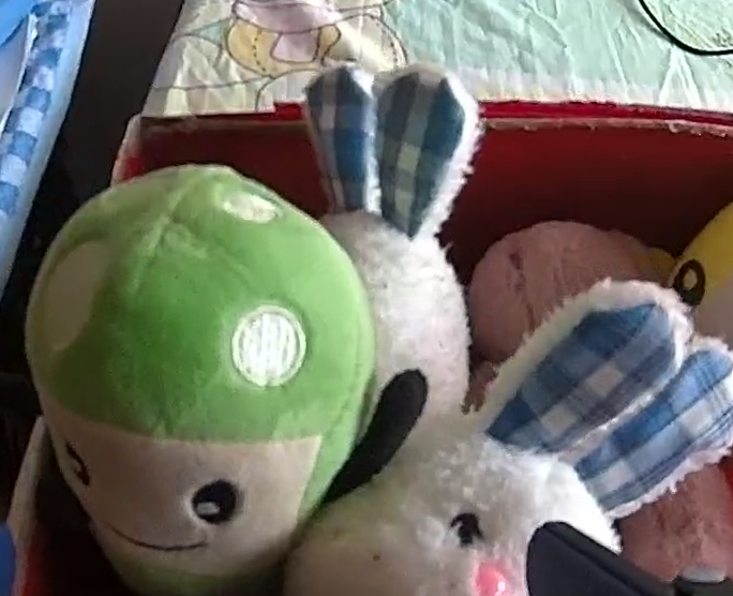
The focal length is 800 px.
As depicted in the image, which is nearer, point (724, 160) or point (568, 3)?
point (724, 160)

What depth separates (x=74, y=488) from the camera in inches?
6.83

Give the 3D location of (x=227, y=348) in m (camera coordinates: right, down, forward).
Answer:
(-0.026, 0.009, 0.147)

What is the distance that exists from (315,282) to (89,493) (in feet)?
0.229

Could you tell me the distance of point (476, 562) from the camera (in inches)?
6.43

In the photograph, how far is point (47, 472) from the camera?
19.0 cm

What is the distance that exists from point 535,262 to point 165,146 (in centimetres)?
13.4

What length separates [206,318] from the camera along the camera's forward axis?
0.146 m

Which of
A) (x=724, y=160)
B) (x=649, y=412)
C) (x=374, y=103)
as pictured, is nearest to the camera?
(x=649, y=412)

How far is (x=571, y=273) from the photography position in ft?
0.850

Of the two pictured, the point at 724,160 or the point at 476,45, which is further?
the point at 476,45

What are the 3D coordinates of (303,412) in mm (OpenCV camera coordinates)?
(-12, 22, 156)

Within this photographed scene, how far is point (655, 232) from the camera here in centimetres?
29.1

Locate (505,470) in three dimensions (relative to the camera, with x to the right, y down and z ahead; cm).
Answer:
(3.2, 3.8, 17.5)

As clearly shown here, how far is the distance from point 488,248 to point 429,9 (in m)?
0.286

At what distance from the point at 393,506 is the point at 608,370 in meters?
0.055

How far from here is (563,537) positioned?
12.4cm

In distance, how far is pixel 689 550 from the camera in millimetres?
200

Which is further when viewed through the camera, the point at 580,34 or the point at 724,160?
the point at 580,34

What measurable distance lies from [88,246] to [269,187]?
132 millimetres

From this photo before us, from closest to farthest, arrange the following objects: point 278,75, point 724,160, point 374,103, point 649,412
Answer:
point 649,412
point 374,103
point 724,160
point 278,75

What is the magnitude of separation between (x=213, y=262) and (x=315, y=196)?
5.56 inches

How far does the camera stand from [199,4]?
0.536 meters
